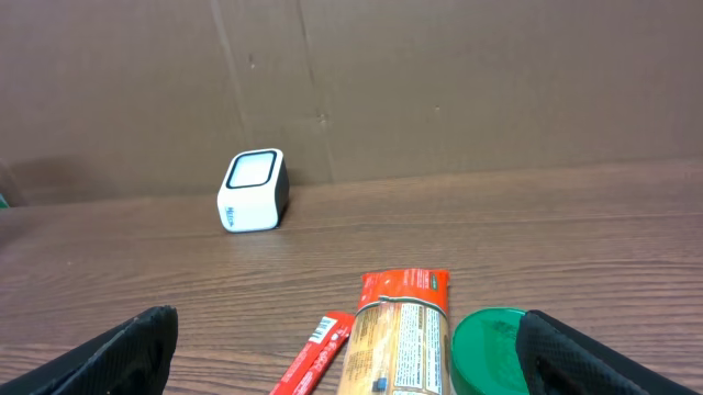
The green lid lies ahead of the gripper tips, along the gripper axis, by 0.056 m.
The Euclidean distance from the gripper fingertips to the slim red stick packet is 0.219 m.
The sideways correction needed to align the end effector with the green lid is 0.071 m right.
